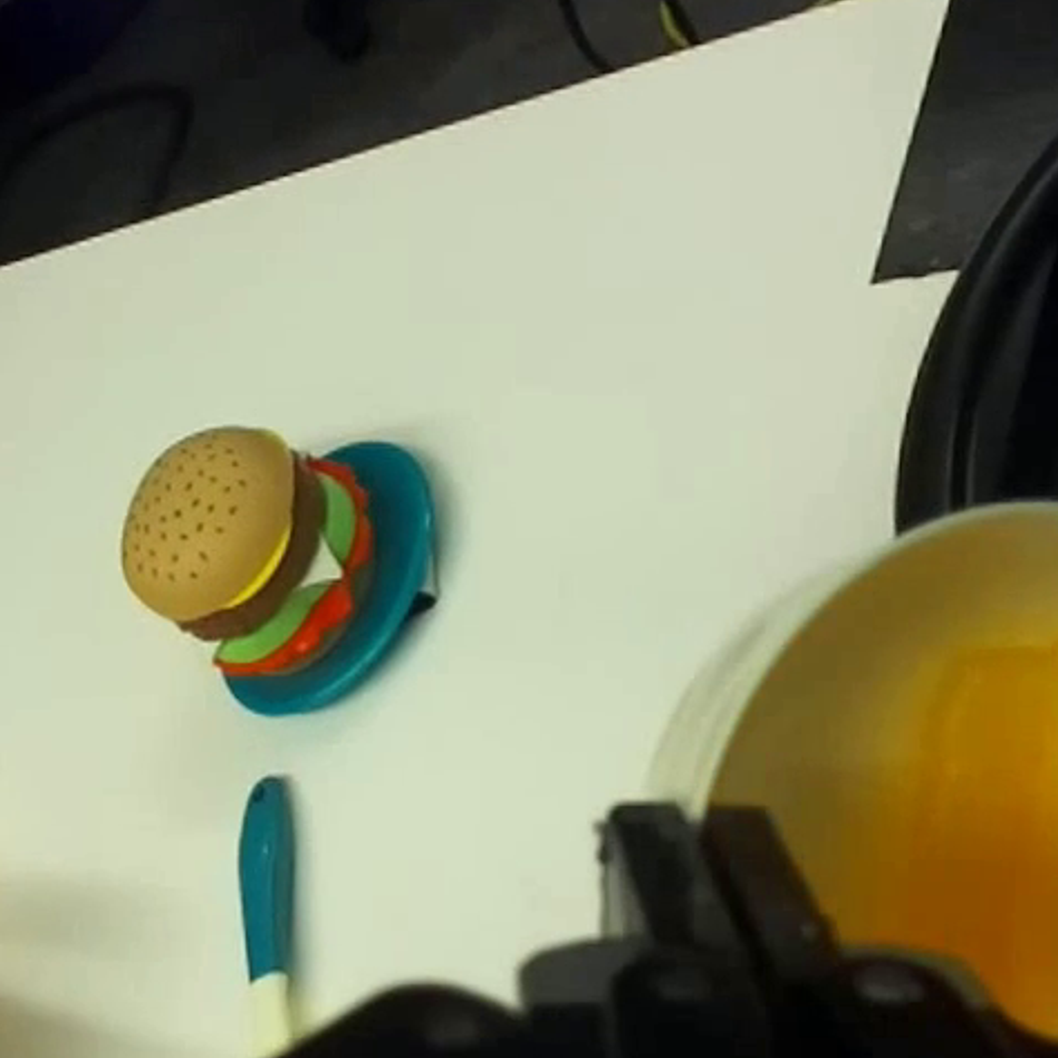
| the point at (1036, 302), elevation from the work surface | 2cm |
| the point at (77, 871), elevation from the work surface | 0cm |
